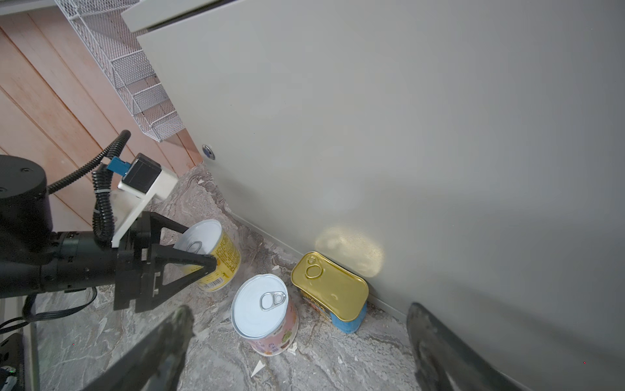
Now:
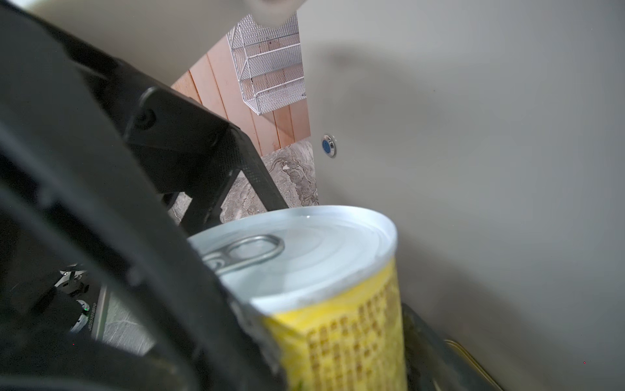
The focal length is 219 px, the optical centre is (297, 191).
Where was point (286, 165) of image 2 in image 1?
[201, 179]
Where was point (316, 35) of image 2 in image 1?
[168, 78]
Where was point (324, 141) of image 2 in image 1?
[204, 149]
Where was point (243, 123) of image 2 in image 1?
[151, 153]
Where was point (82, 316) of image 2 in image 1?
[9, 377]
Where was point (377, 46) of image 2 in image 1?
[200, 84]
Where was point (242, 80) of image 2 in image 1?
[136, 114]
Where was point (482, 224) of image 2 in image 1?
[282, 171]
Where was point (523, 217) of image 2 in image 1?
[287, 160]
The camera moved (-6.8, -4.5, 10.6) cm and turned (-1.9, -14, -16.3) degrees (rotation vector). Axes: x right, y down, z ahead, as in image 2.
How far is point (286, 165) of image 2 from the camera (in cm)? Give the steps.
Same point in image 1: (201, 179)
Lens distortion: small
With the camera's turn undone = (201, 179) rotated by (1.9, 14, 16.3) degrees = (266, 155)
Shift in x = 266 - 286 = -20 px
Pixels from centre = 266 - 297 = -31 px
Depth = (focal length * move right - pixels from centre * move ahead) / shift = (219 * (-6.8) - (-31) * 10.6) / (-20) = (-1489.2 - (-328.6)) / (-20) = -1160.6 / (-20) = 58.0 cm
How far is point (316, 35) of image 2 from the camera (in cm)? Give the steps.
Same point in image 1: (168, 78)
Lens distortion: small, but non-square pixels can throw off triangulation
Estimated depth: about 20.5 cm
